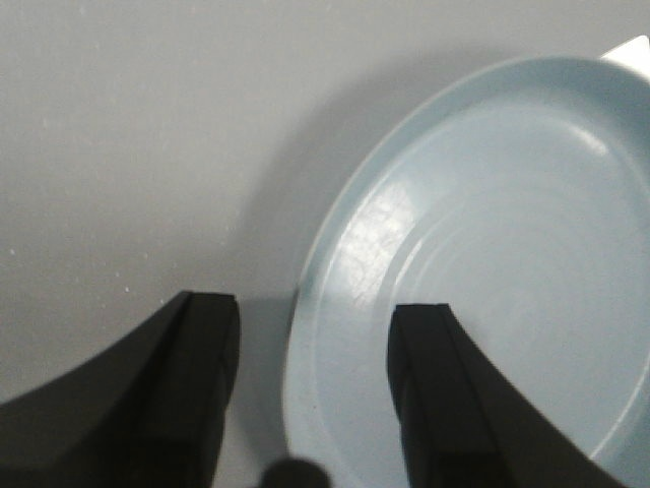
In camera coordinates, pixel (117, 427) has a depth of 72 millimeters.
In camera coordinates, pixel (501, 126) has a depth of 173 millimeters.
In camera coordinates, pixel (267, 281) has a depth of 153 millimeters.
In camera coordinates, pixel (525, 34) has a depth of 171 millimeters.
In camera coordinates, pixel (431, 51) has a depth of 160 millimeters.
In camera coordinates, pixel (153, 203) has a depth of 139 millimeters.
